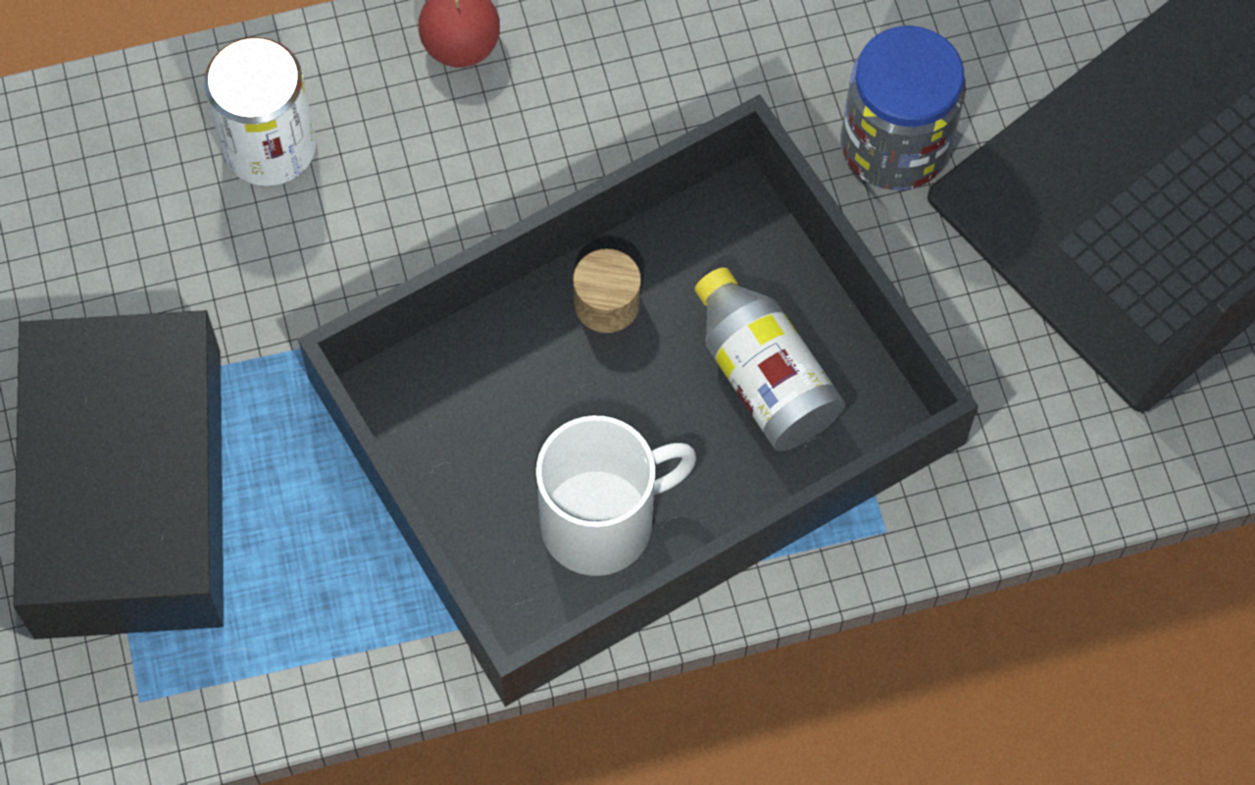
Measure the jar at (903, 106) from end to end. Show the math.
Physical size ≈ 13.2 cm
Opposite edges: (890, 188), (917, 27)
Size in the image = √((917 - 890)² + (188 - 27)²) = 163 px
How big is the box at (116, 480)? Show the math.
Physical size ≈ 23.2 cm
Opposite edges: (114, 316), (118, 633)
Size in the image = √((118 - 114)² + (633 - 316)²) = 317 px
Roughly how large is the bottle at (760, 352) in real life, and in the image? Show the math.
Physical size ≈ 14.6 cm
Opposite edges: (708, 274), (815, 434)
Size in the image = √((815 - 708)² + (434 - 274)²) = 192 px
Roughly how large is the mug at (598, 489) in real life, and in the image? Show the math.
Physical size ≈ 9.2 cm
Opposite edges: (540, 454), (651, 521)
Size in the image = √((651 - 540)² + (521 - 454)²) = 130 px
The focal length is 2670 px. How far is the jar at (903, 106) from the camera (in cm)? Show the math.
Depth = focal length · physical size / size in the image = 2670 · 13.2 / 163 = 216.2 cm
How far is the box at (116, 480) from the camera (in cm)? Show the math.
Depth = focal length · physical size / size in the image = 2670 · 23.2 / 317 = 195.4 cm
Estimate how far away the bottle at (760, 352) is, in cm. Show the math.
Depth = focal length · physical size / size in the image = 2670 · 14.6 / 192 = 203.0 cm
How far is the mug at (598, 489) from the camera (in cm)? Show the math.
Depth = focal length · physical size / size in the image = 2670 · 9.2 / 130 = 189.0 cm
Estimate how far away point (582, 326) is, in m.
2.04
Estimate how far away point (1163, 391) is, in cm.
197.6
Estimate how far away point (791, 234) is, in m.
2.08
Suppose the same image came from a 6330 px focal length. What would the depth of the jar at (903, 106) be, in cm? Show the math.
Depth = focal length · physical size / size in the image = 6330 · 13.2 / 163 = 512.6 cm
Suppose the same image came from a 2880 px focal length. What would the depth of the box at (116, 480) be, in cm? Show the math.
Depth = focal length · physical size / size in the image = 2880 · 23.2 / 317 = 210.8 cm
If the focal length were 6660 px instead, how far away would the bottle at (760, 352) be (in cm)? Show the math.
Depth = focal length · physical size / size in the image = 6660 · 14.6 / 192 = 506.4 cm
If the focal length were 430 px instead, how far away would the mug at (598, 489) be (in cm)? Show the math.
Depth = focal length · physical size / size in the image = 430 · 9.2 / 130 = 30.4 cm
